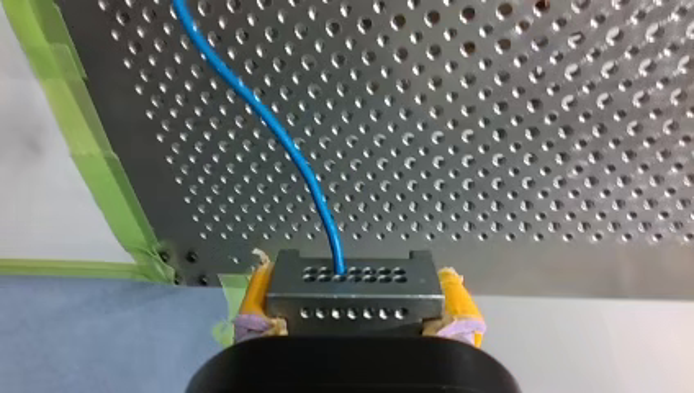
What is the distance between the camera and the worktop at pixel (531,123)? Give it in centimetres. 31.9
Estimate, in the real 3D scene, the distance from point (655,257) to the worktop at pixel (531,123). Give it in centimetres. 15.1
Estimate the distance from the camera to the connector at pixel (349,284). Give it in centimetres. 11.5
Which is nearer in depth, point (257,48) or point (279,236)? point (257,48)
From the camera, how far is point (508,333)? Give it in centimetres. 45.5
